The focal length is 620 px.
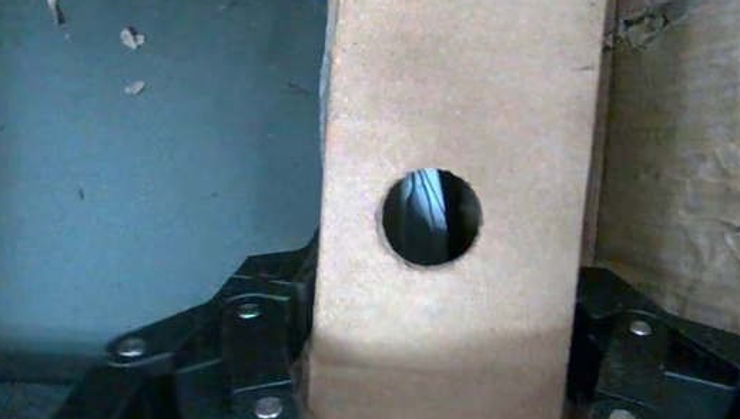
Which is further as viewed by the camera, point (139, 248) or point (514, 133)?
point (139, 248)

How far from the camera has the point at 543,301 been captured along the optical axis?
0.119 metres

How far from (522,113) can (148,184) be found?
187 millimetres

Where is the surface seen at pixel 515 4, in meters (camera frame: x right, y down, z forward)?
(0.027, -0.038, 0.116)

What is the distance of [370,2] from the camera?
0.116 m

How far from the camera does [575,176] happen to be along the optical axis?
0.387 ft

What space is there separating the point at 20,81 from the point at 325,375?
0.204m

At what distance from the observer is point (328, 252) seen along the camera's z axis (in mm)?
119

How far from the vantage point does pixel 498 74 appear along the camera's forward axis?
0.117m

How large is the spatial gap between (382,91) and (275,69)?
0.151 metres

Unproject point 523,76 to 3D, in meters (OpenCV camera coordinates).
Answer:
(0.029, -0.025, 0.117)

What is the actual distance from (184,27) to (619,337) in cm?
21.0

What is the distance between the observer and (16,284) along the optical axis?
0.261m

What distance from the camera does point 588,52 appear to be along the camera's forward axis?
0.116 metres

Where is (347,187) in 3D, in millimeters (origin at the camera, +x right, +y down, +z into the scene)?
(-4, -4, 118)

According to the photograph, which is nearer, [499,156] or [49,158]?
[499,156]

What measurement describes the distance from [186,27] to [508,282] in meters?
0.190

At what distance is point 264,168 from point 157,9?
7.7 cm

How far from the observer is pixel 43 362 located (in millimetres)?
266

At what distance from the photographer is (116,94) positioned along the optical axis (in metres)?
0.255

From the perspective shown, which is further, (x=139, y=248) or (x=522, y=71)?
(x=139, y=248)
